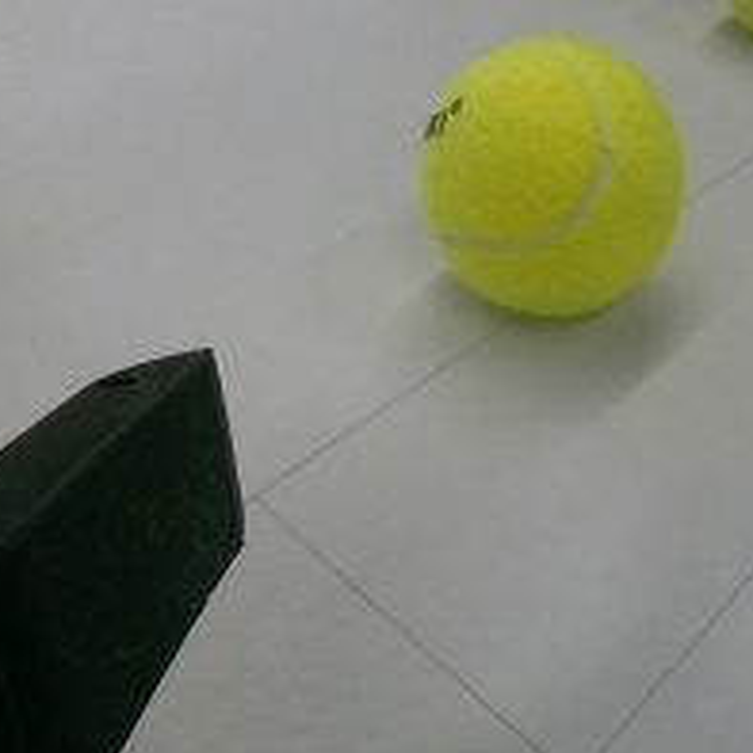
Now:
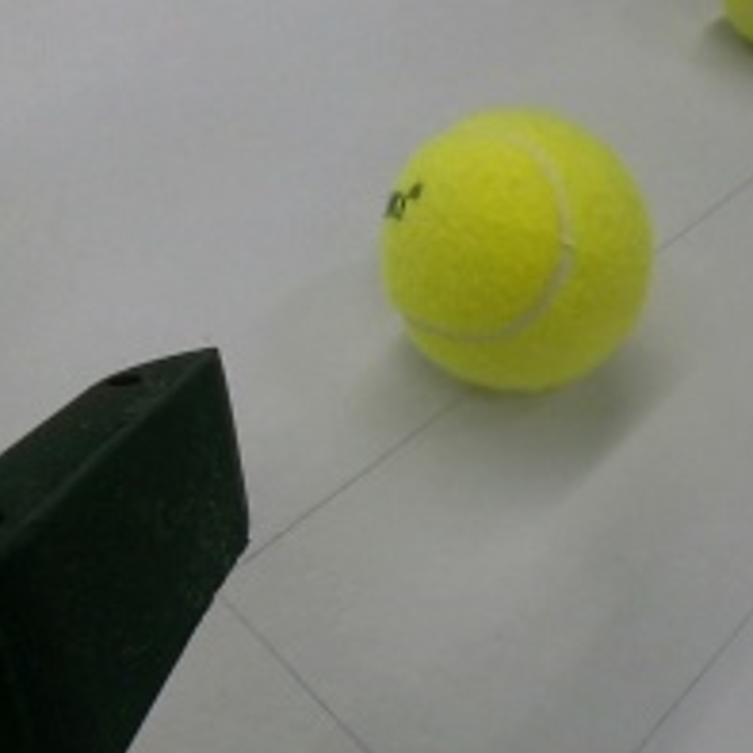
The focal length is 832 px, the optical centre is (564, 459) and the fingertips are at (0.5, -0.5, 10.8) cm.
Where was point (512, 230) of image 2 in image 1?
[552, 131]
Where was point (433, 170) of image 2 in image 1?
[473, 83]
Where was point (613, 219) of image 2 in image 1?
[649, 127]
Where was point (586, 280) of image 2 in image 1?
[625, 184]
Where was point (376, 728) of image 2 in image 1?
[426, 622]
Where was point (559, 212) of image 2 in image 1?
[598, 115]
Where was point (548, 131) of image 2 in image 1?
[585, 45]
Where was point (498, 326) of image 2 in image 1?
[540, 230]
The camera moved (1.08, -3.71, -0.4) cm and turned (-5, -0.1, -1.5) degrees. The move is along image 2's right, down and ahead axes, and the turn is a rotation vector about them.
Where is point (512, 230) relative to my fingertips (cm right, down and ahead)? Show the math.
Match in image 1: (552, 131)
Lens distortion: small
With the camera's turn undone = (552, 131) rotated by (5, 0.1, 1.5) degrees = (563, 44)
Disparity in y = 44 − 230 = -186 px
Pixels from centre = 44 − 459 = -415 px
Depth = (focal length × move down − pixels from centre × move ahead) / disparity = (832 × (-3.71) − (-415) × (-0.4)) / (-186) = (-3086.72 − 166) / (-186) = -3252.72 / (-186) = 17.5 cm
Right of the camera = (x − centre x) × depth / focal length = (512 − 564) × 17.5 / 832 = -1.1 cm
Down from the camera = (y − centre y) × depth / focal length = (230 − 459) × 17.5 / 832 = -4.8 cm
Offset = (right, down, depth) − fingertips = (-1.1, -4.8, 17.5) − (0.5, -0.5, 10.8) = (-1.6, -4.3, 6.7) cm
Between the fingers? no
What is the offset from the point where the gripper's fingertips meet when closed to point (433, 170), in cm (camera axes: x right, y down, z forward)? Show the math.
Match in image 1: (473, 83)
Lens distortion: small
With the camera's turn undone = (473, 83) rotated by (5, 0.1, 1.5) degrees = (482, -11)
Disparity in y = -11 − 170 = -181 px
Pixels from centre = -11 − 459 = -470 px
Depth = (focal length × move down − pixels from centre × move ahead) / disparity = (832 × (-3.71) − (-470) × (-0.4)) / (-181) = (-3086.72 − 188) / (-181) = -3274.72 / (-181) = 18.1 cm
Right of the camera = (x − centre x) × depth / focal length = (433 − 564) × 18.1 / 832 = -2.8 cm
Down from the camera = (y − centre y) × depth / focal length = (170 − 459) × 18.1 / 832 = -6.3 cm
Offset = (right, down, depth) − fingertips = (-2.8, -6.3, 18.1) − (0.5, -0.5, 10.8) = (-3.3, -5.8, 7.3) cm
Between the fingers? no
